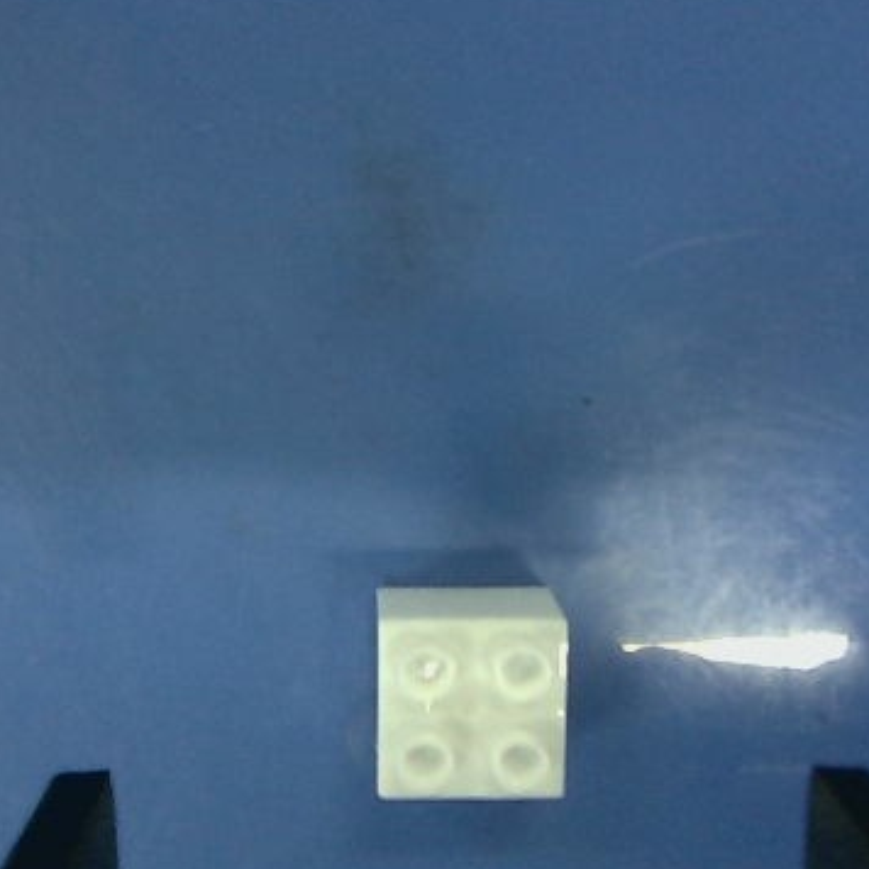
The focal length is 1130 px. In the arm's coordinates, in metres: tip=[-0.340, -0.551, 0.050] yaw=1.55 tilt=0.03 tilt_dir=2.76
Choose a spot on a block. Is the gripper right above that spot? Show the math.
Block: pixel (472, 660)
Spot straight below the gripper: (447, 684)
Gap right in the image ~ 0.005 m
Gap up in the image ~ 0.004 m
Image right, in the arm's axes = (cos(yaw), sin(yaw)) = (cos(1.55), sin(1.55)) = (0.021, 1.000)
Image up, in the arm's axes = (-sin(yaw), cos(yaw)) = (-1.000, 0.021)
Move = gap right * image right + gap up * image up = 0.005 * (0.021, 1.000) + 0.004 * (-1.000, 0.021) = (-0.004, 0.005) m
Target = tip + move = (-0.340, -0.551) + (-0.004, 0.005) = (-0.344, -0.546) m
Length of the move = sqrt((-0.004)**2 + 0.005**2) = 0.006 m
Lined up (within 0.02 m)? 0.006 < 0.02, so yes
